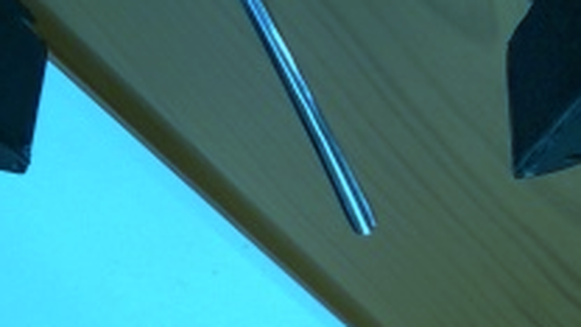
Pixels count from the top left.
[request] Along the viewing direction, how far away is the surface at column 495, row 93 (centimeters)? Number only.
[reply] 21.3
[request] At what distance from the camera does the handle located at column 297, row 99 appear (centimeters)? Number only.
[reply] 21.3
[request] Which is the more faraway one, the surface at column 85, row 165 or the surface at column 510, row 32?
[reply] surface at column 85, row 165
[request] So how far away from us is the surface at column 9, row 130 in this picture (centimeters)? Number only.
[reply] 9.0
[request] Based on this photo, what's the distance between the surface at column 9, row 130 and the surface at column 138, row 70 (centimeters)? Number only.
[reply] 12.7
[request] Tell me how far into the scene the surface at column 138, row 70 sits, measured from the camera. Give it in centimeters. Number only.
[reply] 21.4
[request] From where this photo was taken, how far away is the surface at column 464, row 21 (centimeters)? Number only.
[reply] 19.7
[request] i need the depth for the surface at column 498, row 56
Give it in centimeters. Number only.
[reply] 20.4
